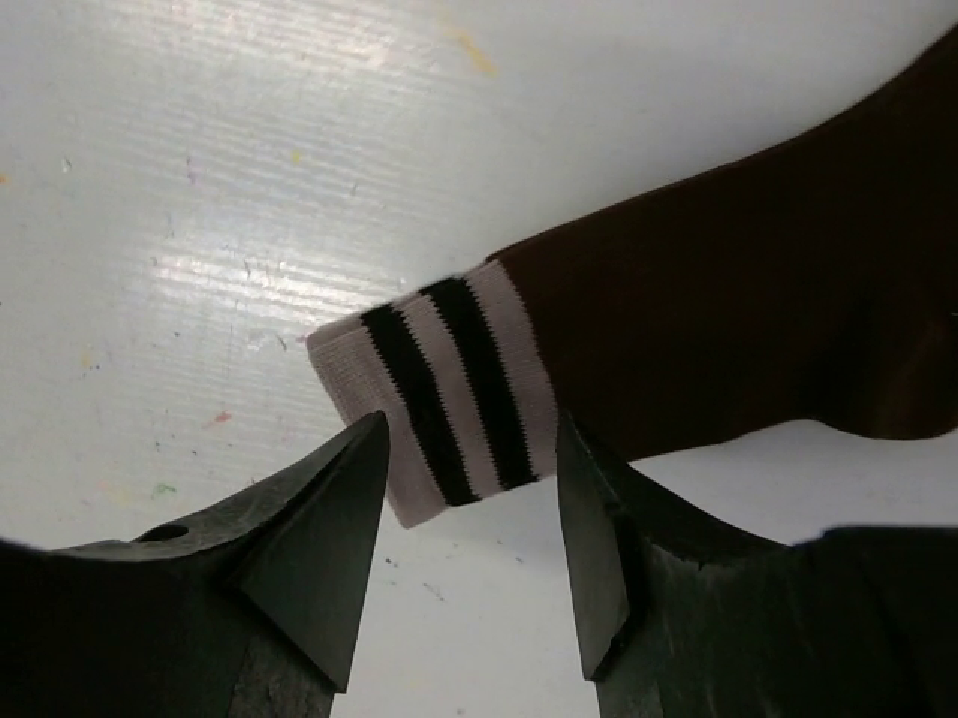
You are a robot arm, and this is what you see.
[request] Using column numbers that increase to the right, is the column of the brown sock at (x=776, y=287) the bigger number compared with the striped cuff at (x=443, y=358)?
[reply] yes
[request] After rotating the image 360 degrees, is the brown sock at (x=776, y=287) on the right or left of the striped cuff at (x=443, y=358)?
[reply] right
